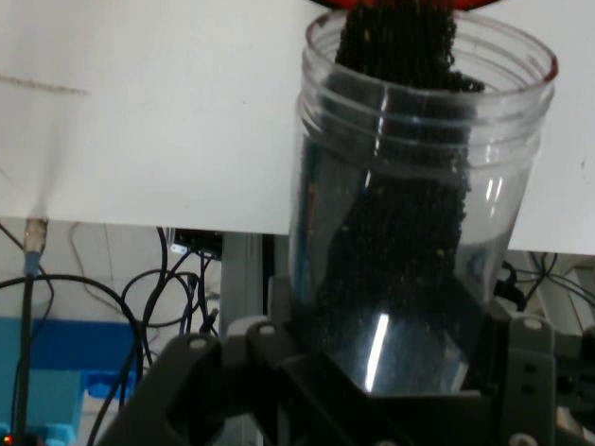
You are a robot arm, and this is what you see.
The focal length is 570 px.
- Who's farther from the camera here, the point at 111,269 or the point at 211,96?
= point at 111,269
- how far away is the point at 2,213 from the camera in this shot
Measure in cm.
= 40.5
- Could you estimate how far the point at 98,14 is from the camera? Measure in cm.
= 29.0
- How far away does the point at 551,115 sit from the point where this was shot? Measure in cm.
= 36.4
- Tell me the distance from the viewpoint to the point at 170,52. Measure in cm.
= 31.0
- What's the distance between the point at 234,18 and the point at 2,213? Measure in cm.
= 22.8
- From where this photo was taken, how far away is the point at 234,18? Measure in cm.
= 29.6
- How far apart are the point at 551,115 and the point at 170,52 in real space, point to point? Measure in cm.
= 23.6
